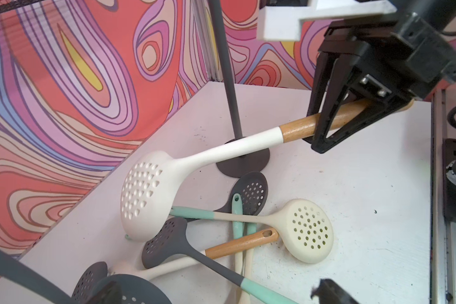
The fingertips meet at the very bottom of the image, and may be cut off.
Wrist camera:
What's the straight-line gap from fingertip to the wooden handle at x=265, y=236?
27.8 cm
